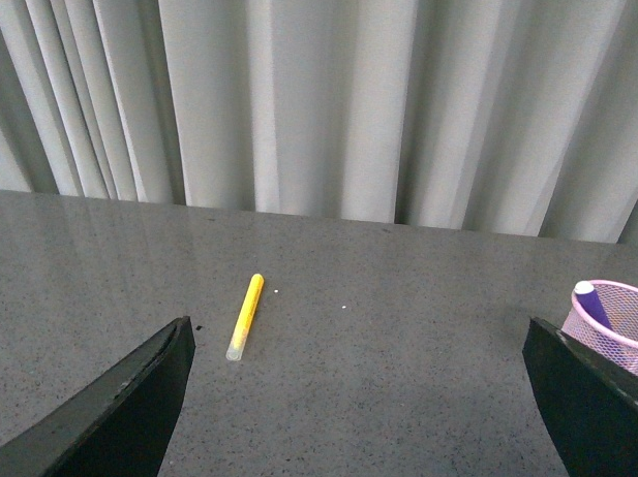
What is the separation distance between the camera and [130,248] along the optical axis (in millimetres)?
583

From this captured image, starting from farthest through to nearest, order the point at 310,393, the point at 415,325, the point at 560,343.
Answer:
the point at 415,325
the point at 310,393
the point at 560,343

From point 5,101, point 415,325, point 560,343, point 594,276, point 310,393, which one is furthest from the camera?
point 5,101

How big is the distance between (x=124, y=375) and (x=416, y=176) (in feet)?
2.10

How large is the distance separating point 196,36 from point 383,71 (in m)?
0.25

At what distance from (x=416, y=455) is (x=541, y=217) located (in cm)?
47.7

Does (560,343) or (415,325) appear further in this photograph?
(415,325)

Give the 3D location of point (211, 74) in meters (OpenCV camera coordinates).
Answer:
(-0.152, -0.232, 0.587)

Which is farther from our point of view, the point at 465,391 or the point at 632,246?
the point at 632,246

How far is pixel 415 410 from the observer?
37.1 centimetres

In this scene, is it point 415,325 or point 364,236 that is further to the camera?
point 364,236

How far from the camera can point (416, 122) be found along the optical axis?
63.5 cm

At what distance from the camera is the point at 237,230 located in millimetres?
641

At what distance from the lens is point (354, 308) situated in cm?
49.1

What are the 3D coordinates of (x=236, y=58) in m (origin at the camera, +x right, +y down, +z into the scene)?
(-0.119, -0.259, 0.595)

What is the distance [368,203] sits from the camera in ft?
2.22

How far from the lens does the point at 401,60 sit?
54.9 centimetres

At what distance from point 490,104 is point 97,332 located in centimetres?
58.1

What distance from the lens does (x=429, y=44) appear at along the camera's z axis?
0.58 metres

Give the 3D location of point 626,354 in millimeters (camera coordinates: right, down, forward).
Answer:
(247, 93, 328)

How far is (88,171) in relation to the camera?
0.68 m

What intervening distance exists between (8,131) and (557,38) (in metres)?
0.83

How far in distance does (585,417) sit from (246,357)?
36.8cm
